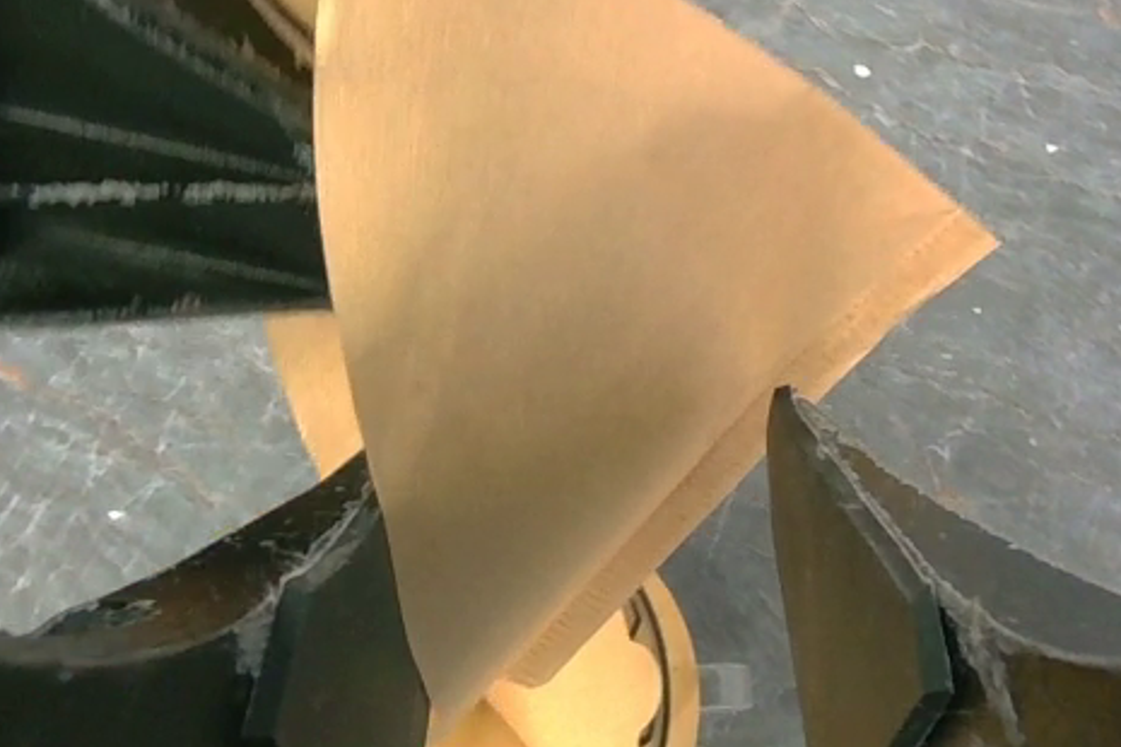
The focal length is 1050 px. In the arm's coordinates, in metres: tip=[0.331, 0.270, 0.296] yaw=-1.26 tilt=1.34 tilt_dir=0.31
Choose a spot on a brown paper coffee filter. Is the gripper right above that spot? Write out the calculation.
Brown paper coffee filter: at (640, 239)
Going straight down, the gripper lands at: (613, 419)
Error right in the picture ≈ 0.004 m
Error up in the picture ≈ 0.012 m
Picture right, in the arm's axes = (cos(yaw), sin(yaw)) = (cos(-1.26), sin(-1.26)) = (0.306, -0.952)
Picture up, in the arm's axes = (-sin(yaw), cos(yaw)) = (0.952, 0.306)
Move = error right × picture right + error up × picture up = 0.004 × (0.306, -0.952) + 0.012 × (0.952, 0.306) = (0.013, 0.000) m
Goal = tip + move = (0.331, 0.270) + (0.013, 0.000) = (0.344, 0.270) m
Length of the move = √(0.013² + 0.000²) = 0.013 m
Lined up (within 0.02 m)? 0.013 < 0.02, so yes
